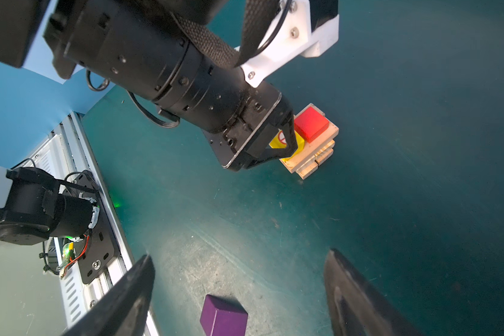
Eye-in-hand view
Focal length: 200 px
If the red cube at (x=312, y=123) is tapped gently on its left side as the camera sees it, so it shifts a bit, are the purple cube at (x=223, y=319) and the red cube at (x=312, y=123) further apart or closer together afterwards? further apart
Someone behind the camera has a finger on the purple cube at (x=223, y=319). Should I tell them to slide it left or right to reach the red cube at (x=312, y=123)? right
